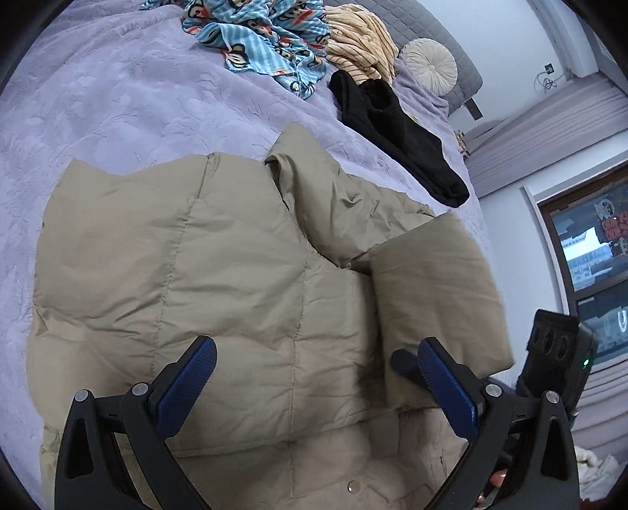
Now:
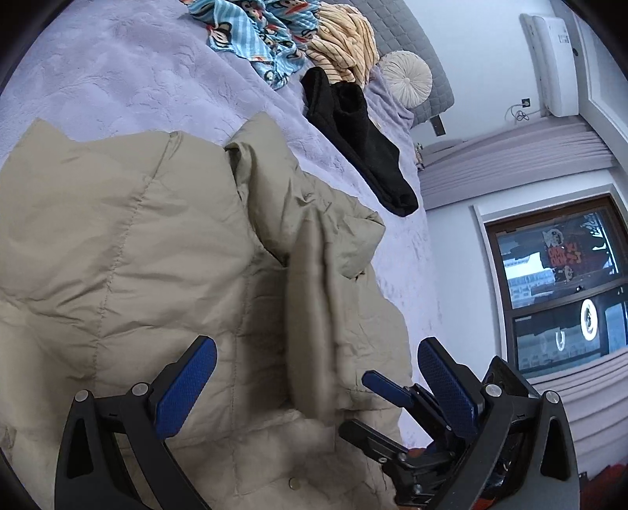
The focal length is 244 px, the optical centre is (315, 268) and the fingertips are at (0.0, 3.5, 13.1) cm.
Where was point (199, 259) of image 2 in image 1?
[252, 268]
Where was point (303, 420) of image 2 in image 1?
[367, 422]
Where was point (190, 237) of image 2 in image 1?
[240, 249]
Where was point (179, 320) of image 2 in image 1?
[235, 328]
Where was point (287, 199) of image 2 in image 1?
[333, 202]
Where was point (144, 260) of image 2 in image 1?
[196, 274]
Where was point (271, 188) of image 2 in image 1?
[316, 194]
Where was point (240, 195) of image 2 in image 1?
[286, 204]
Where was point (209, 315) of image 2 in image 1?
[265, 321]
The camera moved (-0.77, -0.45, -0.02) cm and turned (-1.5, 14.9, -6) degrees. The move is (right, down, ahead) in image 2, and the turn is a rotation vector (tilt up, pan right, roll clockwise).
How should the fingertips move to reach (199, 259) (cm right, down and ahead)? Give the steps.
In image 1: (252, 268)
Lens distortion: too large to triangulate
Depth by eye ≈ 14.3 cm
Right of the camera ≈ -7.4 cm
Down from the camera ≈ -0.6 cm
Offset = (right, down, depth) − fingertips = (-7.4, -0.6, 14.3) − (0.0, 3.5, 13.1) = (-7.4, -4.1, 1.2) cm
Would the fingertips close on that exact spot? no
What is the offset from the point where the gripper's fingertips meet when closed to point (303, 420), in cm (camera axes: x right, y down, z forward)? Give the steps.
In image 1: (367, 422)
Lens distortion: too large to triangulate
Depth by eye ≈ 20.9 cm
Right of the camera ≈ -1.2 cm
Down from the camera ≈ 15.1 cm
Offset = (right, down, depth) − fingertips = (-1.2, 15.1, 20.9) − (0.0, 3.5, 13.1) = (-1.2, 11.6, 7.8) cm
Would the fingertips close on that exact spot? no
